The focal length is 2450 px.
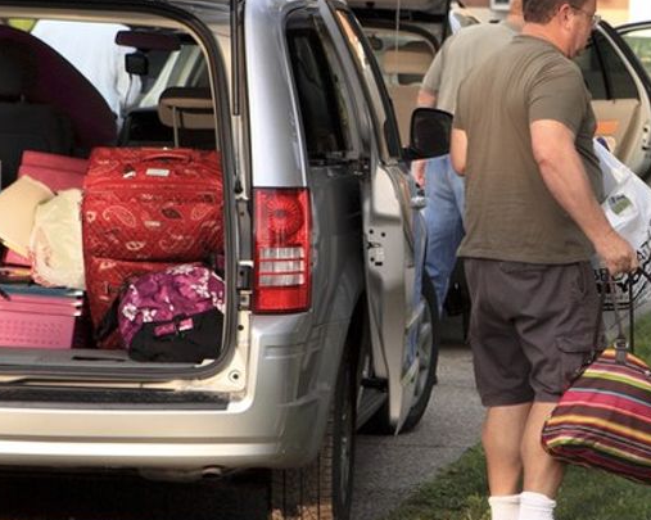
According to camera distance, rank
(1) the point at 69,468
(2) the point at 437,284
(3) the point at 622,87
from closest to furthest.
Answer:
(1) the point at 69,468 < (2) the point at 437,284 < (3) the point at 622,87

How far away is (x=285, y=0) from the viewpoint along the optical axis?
7988 mm

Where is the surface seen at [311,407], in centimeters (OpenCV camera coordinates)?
(-4, 45, 745)

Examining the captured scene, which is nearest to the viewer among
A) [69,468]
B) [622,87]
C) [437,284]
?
[69,468]

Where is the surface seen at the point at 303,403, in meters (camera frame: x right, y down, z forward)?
(-0.06, 0.43, 7.39)

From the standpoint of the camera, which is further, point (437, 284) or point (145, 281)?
point (437, 284)

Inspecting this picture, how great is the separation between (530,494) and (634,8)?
186 ft

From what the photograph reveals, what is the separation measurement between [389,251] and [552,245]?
1219 mm

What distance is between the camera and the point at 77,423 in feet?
23.7

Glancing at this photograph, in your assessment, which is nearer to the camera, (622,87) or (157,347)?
(157,347)

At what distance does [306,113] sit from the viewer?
8215mm

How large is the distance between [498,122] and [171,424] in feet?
4.37

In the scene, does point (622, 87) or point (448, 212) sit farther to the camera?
point (622, 87)

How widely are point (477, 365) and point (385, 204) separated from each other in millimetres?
1054

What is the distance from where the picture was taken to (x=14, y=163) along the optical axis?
30.1 ft

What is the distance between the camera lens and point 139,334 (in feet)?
25.6

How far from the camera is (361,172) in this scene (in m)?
8.51

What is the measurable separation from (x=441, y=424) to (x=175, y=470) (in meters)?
3.52

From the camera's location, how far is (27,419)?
23.8 feet

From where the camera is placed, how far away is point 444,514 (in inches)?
335

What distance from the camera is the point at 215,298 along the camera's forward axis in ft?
26.0

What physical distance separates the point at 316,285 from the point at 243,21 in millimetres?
841

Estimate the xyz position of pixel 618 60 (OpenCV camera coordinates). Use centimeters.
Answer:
(176, -120, 1464)
